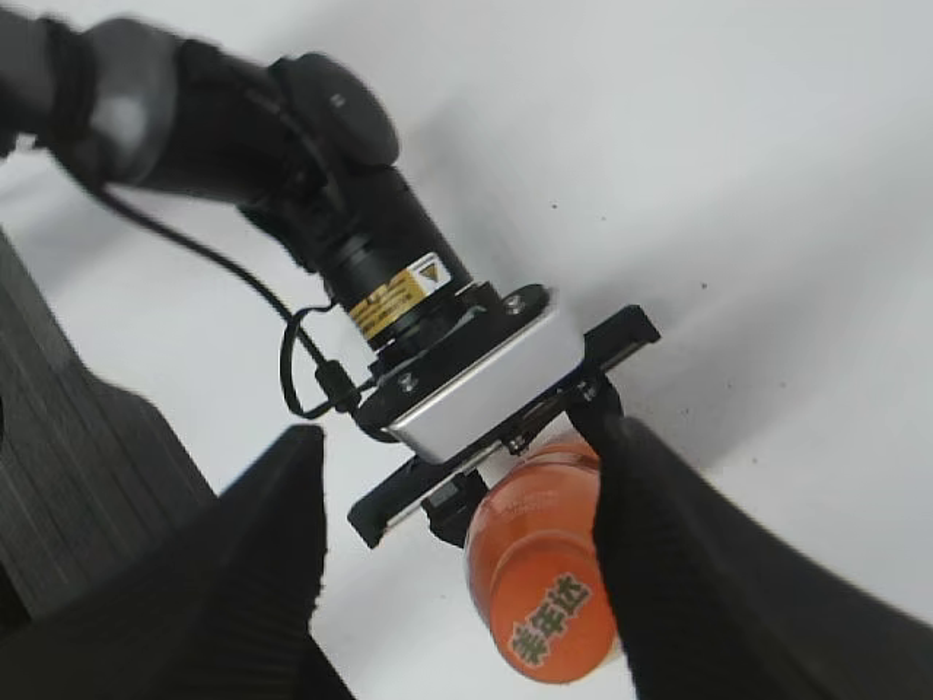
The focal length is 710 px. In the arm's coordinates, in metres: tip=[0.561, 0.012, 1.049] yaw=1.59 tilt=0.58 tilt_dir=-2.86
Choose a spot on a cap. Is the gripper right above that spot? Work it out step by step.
Cap: pixel (560, 636)
Spot straight below the gripper: (528, 439)
Gap right in the image ≈ 0.014 m
Gap up in the image ≈ -0.038 m
Image right, in the arm's axes = (cos(yaw), sin(yaw)) = (cos(1.59), sin(1.59)) = (-0.019, 1.000)
Image up, in the arm's axes = (-sin(yaw), cos(yaw)) = (-1.000, -0.019)
Move = gap right * image right + gap up * image up = 0.014 * (-0.019, 1.000) + (-0.038) * (-1.000, -0.019) = (0.038, 0.015) m
Target = tip + move = (0.561, 0.012) + (0.038, 0.015) = (0.599, 0.027) m
Distance to move = sqrt(0.038^2 + 0.015^2) = 0.041 m
Lined up (within 0.02 m)? 0.041 >= 0.02, so no
